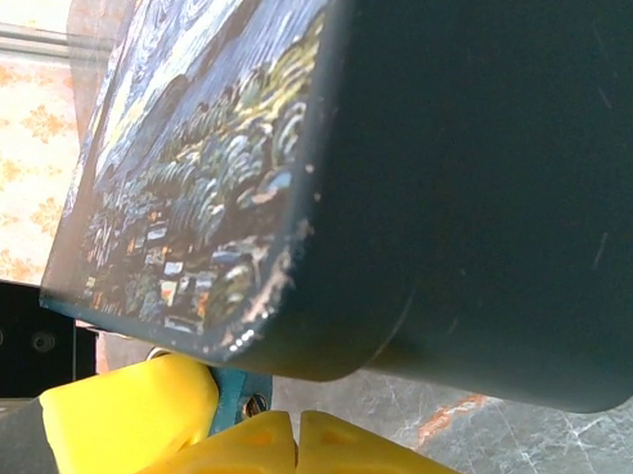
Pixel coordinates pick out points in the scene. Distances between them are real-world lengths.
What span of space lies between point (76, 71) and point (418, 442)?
66.1 centimetres

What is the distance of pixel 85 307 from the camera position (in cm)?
11.5

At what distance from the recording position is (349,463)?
7.1cm

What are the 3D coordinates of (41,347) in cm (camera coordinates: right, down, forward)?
(-9.8, 3.9, 17.4)

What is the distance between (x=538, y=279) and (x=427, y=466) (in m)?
0.03

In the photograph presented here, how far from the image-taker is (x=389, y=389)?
0.19 metres

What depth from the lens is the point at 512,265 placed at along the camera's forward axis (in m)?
0.06

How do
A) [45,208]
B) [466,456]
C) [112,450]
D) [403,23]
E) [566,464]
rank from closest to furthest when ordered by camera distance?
1. [403,23]
2. [112,450]
3. [566,464]
4. [466,456]
5. [45,208]

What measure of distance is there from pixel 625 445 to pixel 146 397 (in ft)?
0.38

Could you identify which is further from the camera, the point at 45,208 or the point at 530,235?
the point at 45,208

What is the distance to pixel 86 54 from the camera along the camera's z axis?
1.956 ft

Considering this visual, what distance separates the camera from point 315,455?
0.07m

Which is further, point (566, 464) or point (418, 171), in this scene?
point (566, 464)

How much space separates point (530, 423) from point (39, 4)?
2.546 ft

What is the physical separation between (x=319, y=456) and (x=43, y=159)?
755mm

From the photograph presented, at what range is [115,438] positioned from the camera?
0.10 m

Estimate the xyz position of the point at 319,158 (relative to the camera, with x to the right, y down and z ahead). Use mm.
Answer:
(0, -8, 50)

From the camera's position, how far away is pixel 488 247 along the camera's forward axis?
6.1 cm

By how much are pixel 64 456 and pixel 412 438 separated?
0.407 ft

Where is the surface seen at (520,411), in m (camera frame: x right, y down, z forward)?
(0.060, 0.052, 0.149)

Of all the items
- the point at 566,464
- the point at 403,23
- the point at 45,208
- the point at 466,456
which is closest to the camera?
the point at 403,23

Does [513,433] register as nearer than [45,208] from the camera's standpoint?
Yes

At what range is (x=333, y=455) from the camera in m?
0.07
